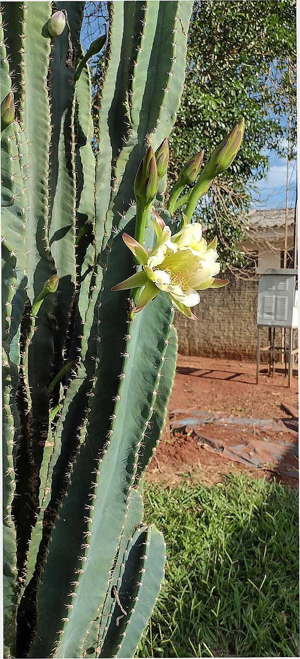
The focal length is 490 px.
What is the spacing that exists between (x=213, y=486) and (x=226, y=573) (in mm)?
520

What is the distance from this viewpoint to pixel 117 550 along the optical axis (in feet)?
2.29

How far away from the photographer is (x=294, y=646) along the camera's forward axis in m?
1.14

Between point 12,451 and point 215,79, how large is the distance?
201 cm

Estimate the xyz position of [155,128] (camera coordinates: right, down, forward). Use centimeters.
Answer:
(1, -30, 73)

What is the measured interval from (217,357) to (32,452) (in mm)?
3170

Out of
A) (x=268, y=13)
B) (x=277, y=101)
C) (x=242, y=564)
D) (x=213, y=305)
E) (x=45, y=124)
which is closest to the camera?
(x=45, y=124)

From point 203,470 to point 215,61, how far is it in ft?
5.74

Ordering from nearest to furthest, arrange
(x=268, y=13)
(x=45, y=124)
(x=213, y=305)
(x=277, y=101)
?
(x=45, y=124) → (x=268, y=13) → (x=277, y=101) → (x=213, y=305)

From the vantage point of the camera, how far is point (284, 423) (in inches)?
101

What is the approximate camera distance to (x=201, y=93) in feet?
6.63

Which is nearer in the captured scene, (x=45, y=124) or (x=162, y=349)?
(x=162, y=349)

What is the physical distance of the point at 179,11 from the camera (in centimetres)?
76

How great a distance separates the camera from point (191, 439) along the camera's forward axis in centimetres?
233

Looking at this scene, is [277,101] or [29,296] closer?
[29,296]

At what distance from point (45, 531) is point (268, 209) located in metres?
2.52

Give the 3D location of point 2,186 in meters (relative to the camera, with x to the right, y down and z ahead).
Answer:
(-0.19, -0.18, 0.62)

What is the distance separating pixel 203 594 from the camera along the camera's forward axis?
128 cm

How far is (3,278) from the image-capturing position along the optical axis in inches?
25.0

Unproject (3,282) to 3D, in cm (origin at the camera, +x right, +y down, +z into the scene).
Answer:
(-19, -6, 63)

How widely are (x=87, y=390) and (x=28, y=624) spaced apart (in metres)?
0.37

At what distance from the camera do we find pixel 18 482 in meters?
0.77

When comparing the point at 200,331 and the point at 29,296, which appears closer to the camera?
the point at 29,296
